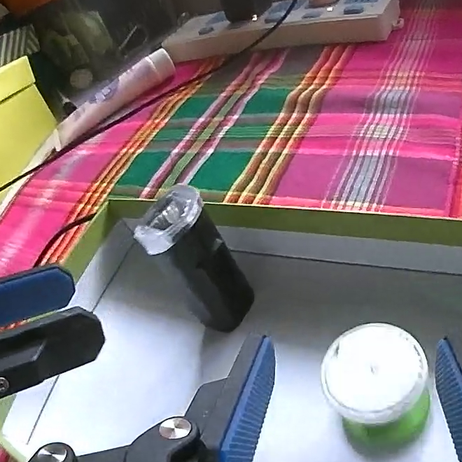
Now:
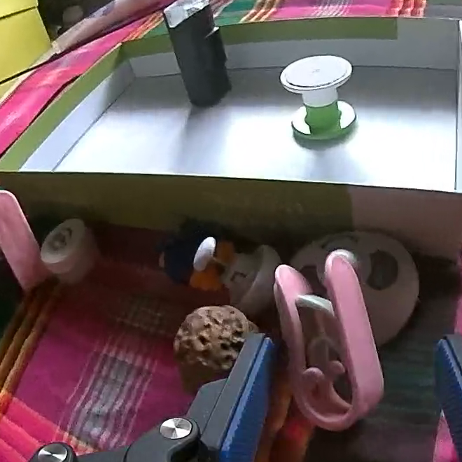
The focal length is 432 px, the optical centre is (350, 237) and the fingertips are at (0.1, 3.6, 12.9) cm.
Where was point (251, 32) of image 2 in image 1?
[274, 218]
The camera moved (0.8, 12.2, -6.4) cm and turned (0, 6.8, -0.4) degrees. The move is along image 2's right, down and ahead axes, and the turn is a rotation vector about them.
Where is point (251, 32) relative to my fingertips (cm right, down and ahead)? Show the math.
In image 1: (274, 218)
Lens distortion: too large to triangulate
Estimated depth ~ 24.9 cm
Right of the camera ~ -6.3 cm
Down from the camera ~ -13.1 cm
Offset = (right, down, depth) - fingertips = (-6.3, -13.1, 24.9) - (0.1, 3.6, 12.9) = (-6.4, -16.7, 12.0) cm
Would the fingertips close on that exact spot? no
